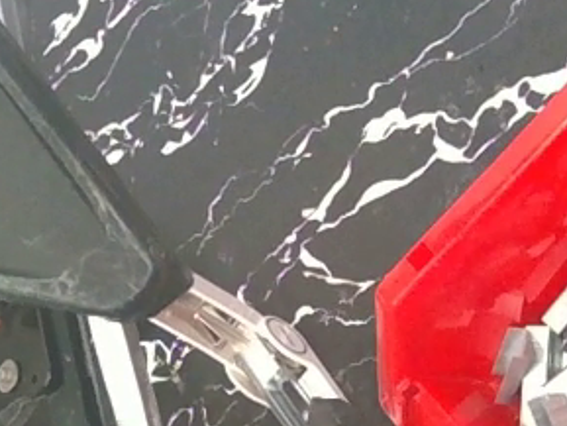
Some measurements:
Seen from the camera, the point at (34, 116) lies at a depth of 14 cm.
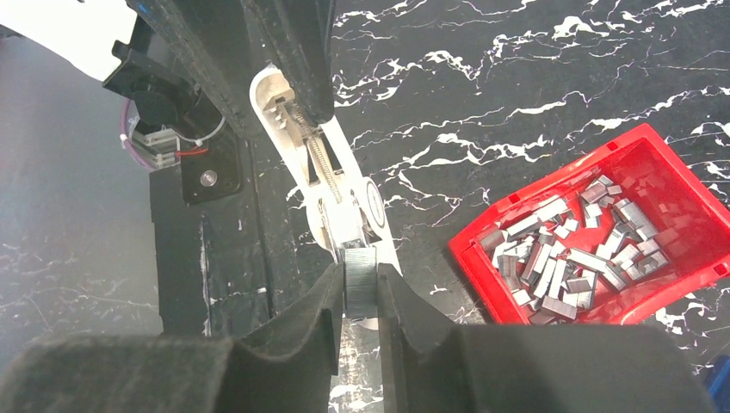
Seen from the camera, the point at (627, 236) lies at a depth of 34 cm.
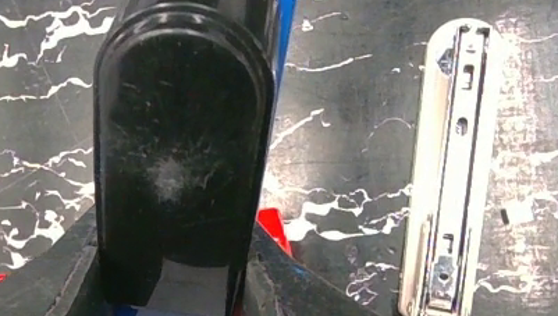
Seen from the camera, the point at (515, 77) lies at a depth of 32 cm.
